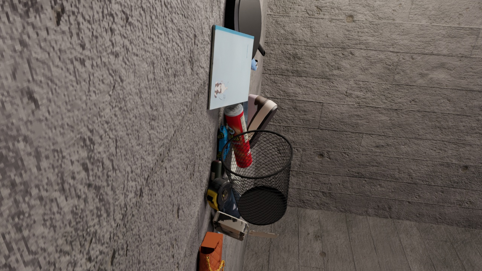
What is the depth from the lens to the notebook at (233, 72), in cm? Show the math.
Edges: (221, 26), (216, 108)
Actual size across the line of sight: about 20.3 cm
Size in the image = sqrt((221 - 216)^2 + (108 - 26)^2) = 82 px
Focal length: about 350 px
Distance from the camera = focal length * actual size / size in the image = 350 * 20.3 / 82 = 86.6 cm
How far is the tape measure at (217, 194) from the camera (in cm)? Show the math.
Edges: (218, 177), (218, 210)
Actual size across the line of sight: about 8.2 cm
Size in the image = 210 - 177 = 33 px
Distance from the camera = focal length * actual size / size in the image = 350 * 8.2 / 33 = 87.0 cm
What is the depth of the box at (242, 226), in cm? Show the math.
Edges: (215, 213), (275, 237)
Actual size across the line of sight: about 18.6 cm
Size in the image = sqrt((275 - 215)^2 + (237 - 213)^2) = 65 px
Distance from the camera = focal length * actual size / size in the image = 350 * 18.6 / 65 = 100.2 cm
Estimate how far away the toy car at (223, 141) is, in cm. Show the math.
Edges: (220, 125), (220, 159)
Actual size across the line of sight: about 9.3 cm
Size in the image = 159 - 125 = 34 px
Distance from the camera = focal length * actual size / size in the image = 350 * 9.3 / 34 = 95.7 cm
